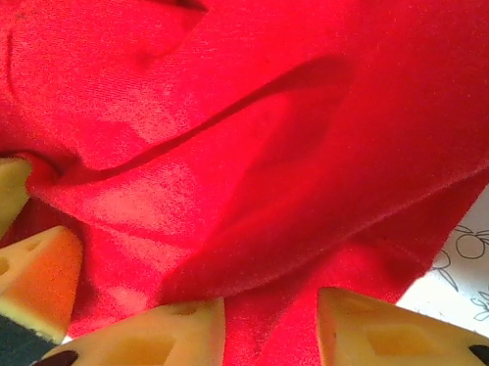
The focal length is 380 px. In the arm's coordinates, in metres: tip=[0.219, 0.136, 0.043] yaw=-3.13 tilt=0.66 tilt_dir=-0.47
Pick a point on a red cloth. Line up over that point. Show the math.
Red cloth: at (265, 115)
Spot straight below the gripper: (300, 282)
Error right in the image ≈ -0.014 m
Error up in the image ≈ 0.045 m
Image right, in the arm's axes = (cos(yaw), sin(yaw)) = (cos(-3.13), sin(-3.13)) = (-1.000, -0.012)
Image up, in the arm's axes = (-sin(yaw), cos(yaw)) = (0.012, -1.000)
Move = error right · image right + error up · image up = -0.014 · (-1.000, -0.012) + 0.045 · (0.012, -1.000) = (0.015, -0.045) m
Target = tip + move = (0.219, 0.136) + (0.015, -0.045) = (0.234, 0.091) m
Length of the move = √(0.015² + (-0.045)²) = 0.047 m
Lined up already (within 0.02 m)? 0.047 ≥ 0.02, so no
